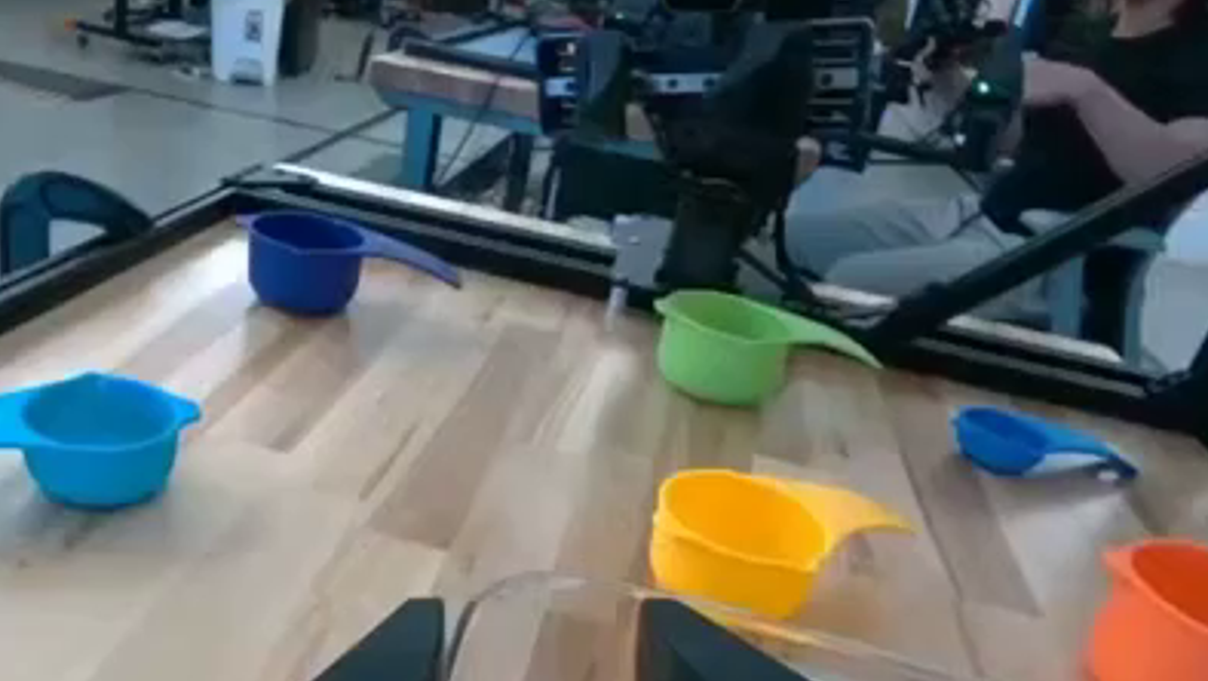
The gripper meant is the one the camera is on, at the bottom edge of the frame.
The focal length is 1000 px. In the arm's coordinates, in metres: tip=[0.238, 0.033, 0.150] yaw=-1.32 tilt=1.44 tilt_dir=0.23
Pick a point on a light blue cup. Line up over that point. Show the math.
Light blue cup: at (93, 424)
Spot straight below the gripper: below the image
Gap right in the image ≈ -0.153 m
Gap up in the image ≈ 0.299 m
Image right, in the arm's axes = (cos(yaw), sin(yaw)) = (cos(-1.32), sin(-1.32)) = (0.248, -0.969)
Image up, in the arm's axes = (-sin(yaw), cos(yaw)) = (0.969, 0.248)
Move = gap right × image right + gap up × image up = -0.153 × (0.248, -0.969) + 0.299 × (0.969, 0.248) = (0.252, 0.222) m
Goal = tip + move = (0.238, 0.033) + (0.252, 0.222) = (0.490, 0.255) m
Distance to move = √(0.252² + 0.222²) = 0.336 m
Lined up already (within 0.02 m)? 0.336 ≥ 0.02, so no
